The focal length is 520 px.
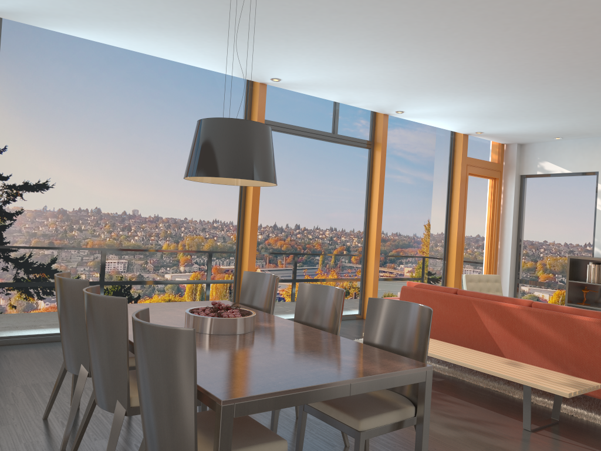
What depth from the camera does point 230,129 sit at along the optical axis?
2.94 metres

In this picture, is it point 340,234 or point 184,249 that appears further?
point 340,234

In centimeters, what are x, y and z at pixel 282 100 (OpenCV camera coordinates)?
(-24, -163, 706)

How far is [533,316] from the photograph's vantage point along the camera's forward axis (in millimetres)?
4313

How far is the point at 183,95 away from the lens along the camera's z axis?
622cm

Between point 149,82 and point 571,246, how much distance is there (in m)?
7.34

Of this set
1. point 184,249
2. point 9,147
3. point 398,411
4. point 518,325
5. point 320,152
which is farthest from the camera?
point 320,152

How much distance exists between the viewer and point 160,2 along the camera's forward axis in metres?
4.33

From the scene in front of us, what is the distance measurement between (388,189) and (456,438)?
5206 mm

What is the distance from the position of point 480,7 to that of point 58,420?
4.25 meters

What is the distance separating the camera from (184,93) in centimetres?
622

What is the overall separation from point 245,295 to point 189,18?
250 centimetres

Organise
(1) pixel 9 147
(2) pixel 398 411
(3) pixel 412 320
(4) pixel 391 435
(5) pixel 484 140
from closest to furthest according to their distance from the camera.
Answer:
(2) pixel 398 411
(3) pixel 412 320
(4) pixel 391 435
(1) pixel 9 147
(5) pixel 484 140

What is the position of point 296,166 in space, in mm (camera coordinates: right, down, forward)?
(-61, -755, 7222)

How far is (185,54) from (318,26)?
177cm

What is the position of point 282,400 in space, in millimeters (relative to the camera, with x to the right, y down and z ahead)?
(-70, 706, 2044)

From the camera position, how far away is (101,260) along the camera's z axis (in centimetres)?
571

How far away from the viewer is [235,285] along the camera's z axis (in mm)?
6697

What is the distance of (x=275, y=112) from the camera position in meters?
6.99

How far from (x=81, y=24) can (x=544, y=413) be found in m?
5.33

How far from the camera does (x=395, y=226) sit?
8.42 metres

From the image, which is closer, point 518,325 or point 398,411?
point 398,411

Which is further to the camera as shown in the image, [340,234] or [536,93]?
[340,234]
